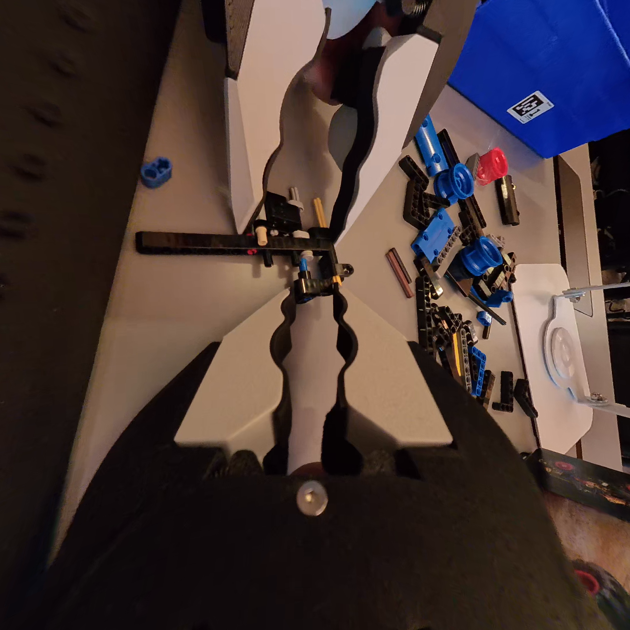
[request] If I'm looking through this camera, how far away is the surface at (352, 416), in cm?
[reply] 7.1cm.
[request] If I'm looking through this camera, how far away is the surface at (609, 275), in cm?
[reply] 224.6cm.
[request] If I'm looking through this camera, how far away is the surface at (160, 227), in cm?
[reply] 12.8cm.
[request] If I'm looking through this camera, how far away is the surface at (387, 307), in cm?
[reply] 19.9cm.
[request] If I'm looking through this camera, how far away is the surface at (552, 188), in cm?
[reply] 39.7cm.
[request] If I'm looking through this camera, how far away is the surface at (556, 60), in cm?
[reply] 24.6cm.
